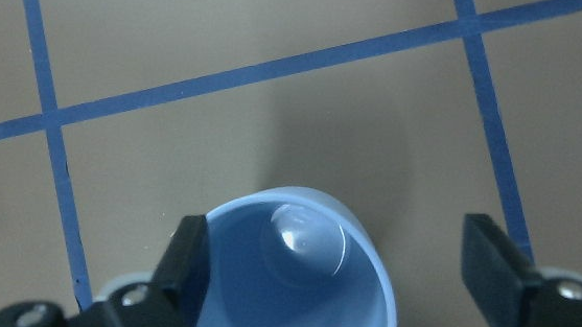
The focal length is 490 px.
Would the gripper still be short of the cup at (301, 309) after advancing 3 cm in the direction it points?
[A] No
[B] Yes
[B] Yes
how much up/down does the arm need to go, in the tool frame, to face the cup at (301, 309) straight on
[A] down 7.1 cm
[B] up 7.1 cm
[A] down 7.1 cm
How big is the sideways gap from the hand to the cup at (301, 309), and which way?
left 1.2 cm
